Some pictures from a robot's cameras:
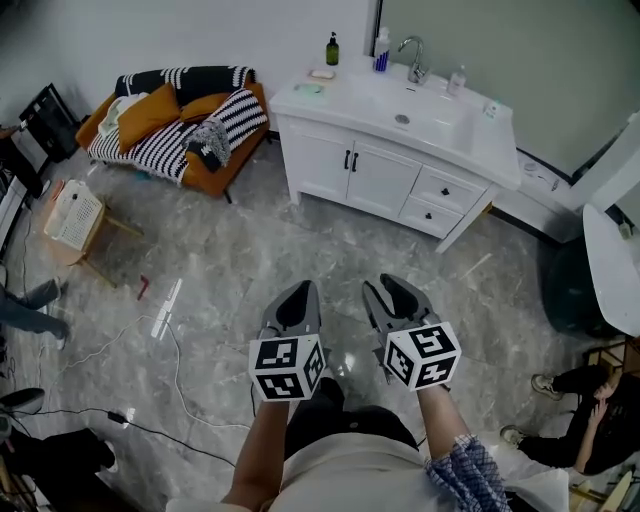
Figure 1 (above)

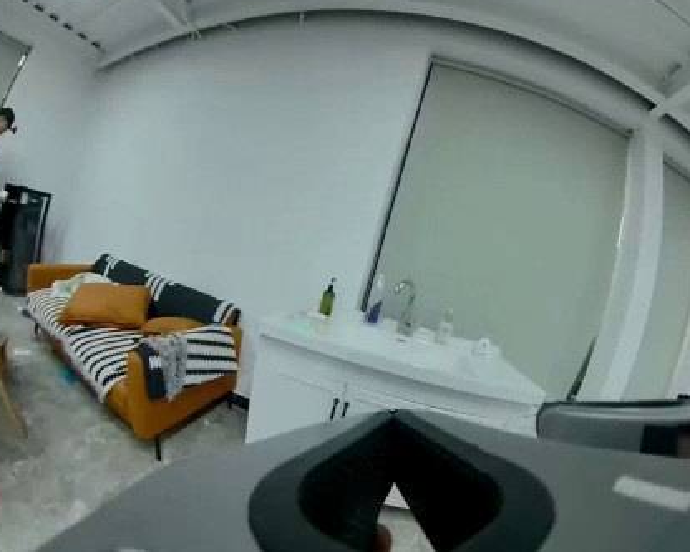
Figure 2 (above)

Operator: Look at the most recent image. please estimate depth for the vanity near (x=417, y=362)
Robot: 0.77 meters
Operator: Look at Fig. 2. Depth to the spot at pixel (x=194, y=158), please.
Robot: 1.61 meters
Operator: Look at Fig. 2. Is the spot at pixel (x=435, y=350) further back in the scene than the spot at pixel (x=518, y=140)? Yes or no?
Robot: no
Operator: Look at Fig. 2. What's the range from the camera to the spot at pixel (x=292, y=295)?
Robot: 1.37 meters
